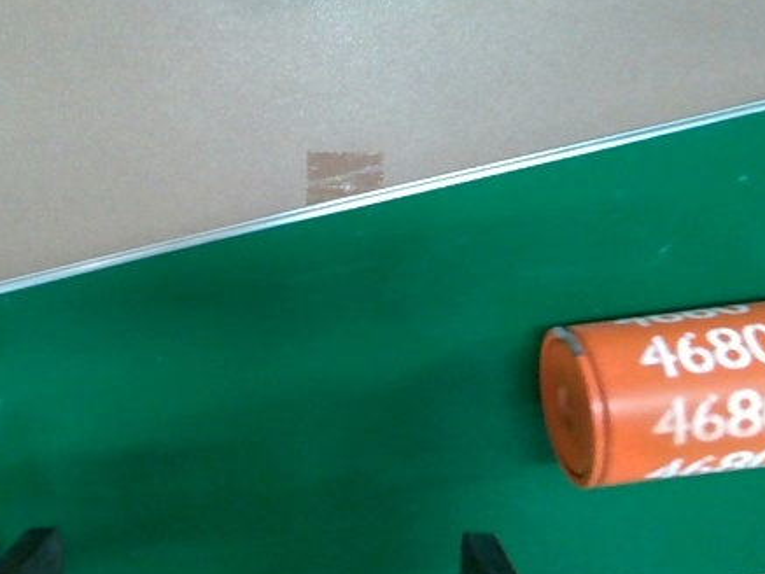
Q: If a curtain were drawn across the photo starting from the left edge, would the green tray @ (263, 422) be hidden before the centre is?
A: yes
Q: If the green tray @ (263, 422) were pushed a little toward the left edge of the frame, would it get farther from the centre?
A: yes
